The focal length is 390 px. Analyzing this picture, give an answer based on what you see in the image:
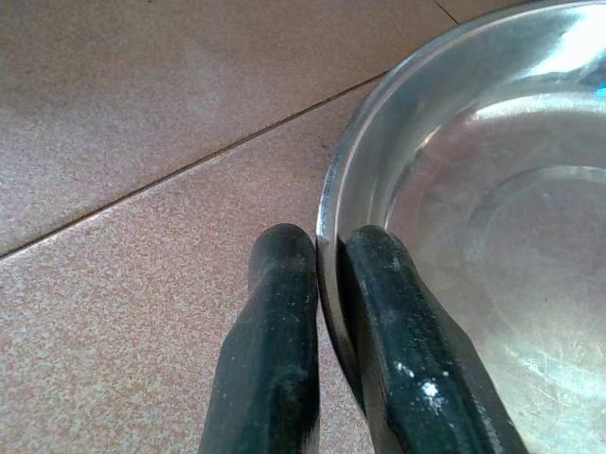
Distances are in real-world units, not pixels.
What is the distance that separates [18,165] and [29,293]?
4.1cm

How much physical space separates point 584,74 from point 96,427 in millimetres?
198

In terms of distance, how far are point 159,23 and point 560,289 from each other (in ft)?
0.589

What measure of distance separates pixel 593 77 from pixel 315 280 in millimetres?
143

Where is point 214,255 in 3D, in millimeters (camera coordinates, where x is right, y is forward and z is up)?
(-27, 119, -9)

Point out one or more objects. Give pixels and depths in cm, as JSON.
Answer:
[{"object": "bowl", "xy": [491, 208], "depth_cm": 13.4}]

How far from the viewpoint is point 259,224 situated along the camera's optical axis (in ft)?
0.415

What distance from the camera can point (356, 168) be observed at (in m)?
0.118

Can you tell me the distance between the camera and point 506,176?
0.139 m

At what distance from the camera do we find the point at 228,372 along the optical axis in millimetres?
59

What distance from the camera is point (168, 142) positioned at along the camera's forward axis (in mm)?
132

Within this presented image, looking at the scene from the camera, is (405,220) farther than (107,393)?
Yes

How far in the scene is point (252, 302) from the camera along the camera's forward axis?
70 mm

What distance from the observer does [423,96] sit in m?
0.129

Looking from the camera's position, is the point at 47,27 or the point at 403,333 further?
the point at 47,27

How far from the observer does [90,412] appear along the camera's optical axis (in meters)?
0.095

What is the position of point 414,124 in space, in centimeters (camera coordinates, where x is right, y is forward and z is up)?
(4.0, 13.4, 3.7)

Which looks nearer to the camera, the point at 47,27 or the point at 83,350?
the point at 83,350
